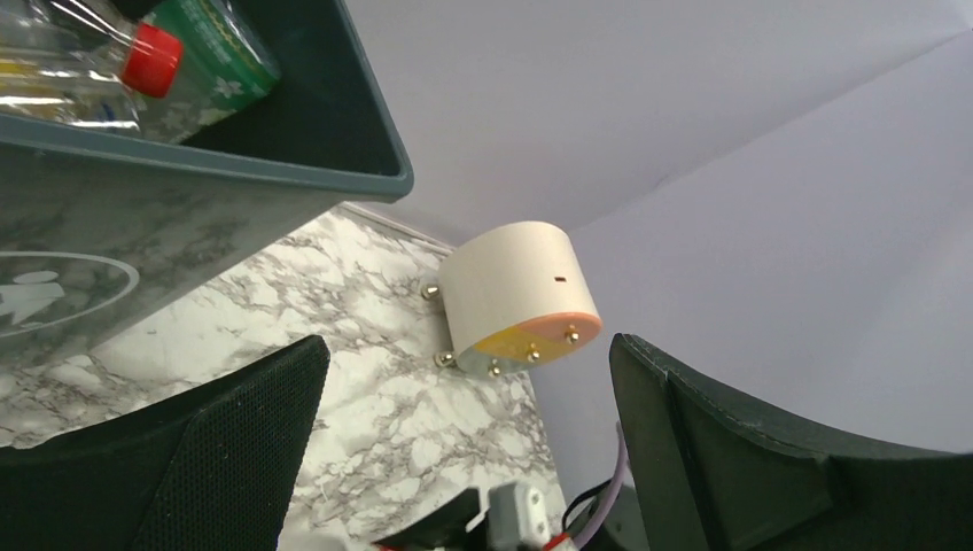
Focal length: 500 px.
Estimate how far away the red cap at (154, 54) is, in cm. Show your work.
True size ≈ 3.1 cm
Opposite edges: (141, 92), (163, 31)
Size in pixels = √((163 - 141)² + (92 - 31)²) = 65 px
Distance from the camera = focal length · true size / size in pixels = 500 · 3.1 / 65 = 23.8 cm
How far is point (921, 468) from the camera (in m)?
0.044
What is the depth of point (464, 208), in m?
0.920
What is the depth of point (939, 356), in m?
0.754
